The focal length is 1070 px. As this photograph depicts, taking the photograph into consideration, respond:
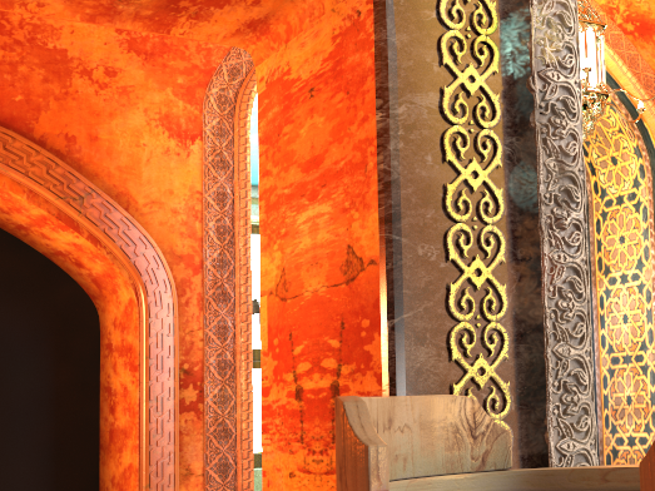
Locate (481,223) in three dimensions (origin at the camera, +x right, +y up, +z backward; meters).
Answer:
(0.54, 0.08, -3.72)

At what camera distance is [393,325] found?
351 cm

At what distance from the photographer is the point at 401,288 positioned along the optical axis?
11.6ft

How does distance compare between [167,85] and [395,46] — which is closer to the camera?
[395,46]

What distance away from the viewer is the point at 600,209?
9.16 metres

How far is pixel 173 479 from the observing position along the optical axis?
6.35 metres

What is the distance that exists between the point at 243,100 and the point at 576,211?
3.47 meters

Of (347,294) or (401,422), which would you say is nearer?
(401,422)

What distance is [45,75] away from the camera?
6.44 m

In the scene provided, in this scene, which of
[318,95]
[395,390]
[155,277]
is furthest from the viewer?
[155,277]

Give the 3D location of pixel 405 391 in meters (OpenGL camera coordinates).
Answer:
(0.27, -0.48, -3.48)

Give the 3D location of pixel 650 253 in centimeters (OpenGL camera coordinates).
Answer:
(267, -6, -855)

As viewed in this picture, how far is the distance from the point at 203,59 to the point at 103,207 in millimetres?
1153

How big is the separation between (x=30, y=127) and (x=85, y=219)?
60 cm

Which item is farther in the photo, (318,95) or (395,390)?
(318,95)

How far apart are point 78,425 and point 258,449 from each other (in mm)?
8153

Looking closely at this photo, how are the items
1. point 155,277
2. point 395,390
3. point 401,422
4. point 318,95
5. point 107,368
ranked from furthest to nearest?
point 107,368 → point 155,277 → point 318,95 → point 395,390 → point 401,422

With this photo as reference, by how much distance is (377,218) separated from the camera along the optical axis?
3610mm

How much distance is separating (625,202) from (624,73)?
1.16 metres

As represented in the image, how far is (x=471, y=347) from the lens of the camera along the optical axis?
142 inches

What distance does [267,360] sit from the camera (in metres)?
4.41

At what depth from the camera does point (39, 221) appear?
6485mm

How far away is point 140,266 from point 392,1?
3.20m
